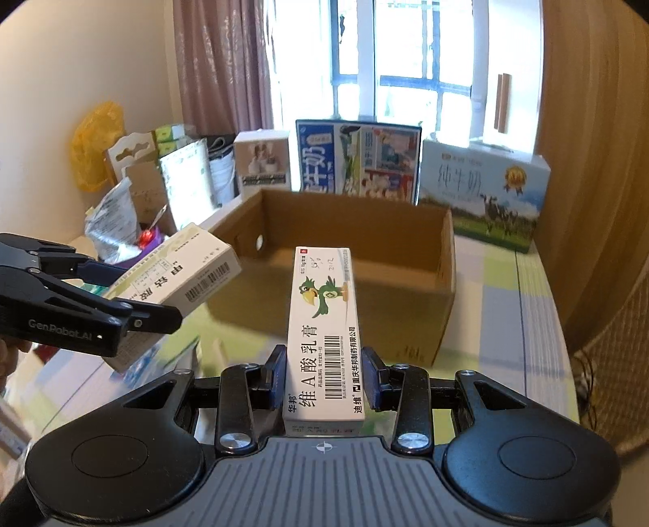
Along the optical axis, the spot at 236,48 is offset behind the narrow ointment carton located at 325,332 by 112.1 cm.
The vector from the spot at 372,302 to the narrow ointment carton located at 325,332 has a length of 18.7 cm.
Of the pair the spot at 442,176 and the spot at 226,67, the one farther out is the spot at 226,67.
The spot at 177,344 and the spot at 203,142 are 129.0 cm apart.
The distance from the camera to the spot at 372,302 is 32.7 cm.
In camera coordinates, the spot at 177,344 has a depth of 41.3 cm.
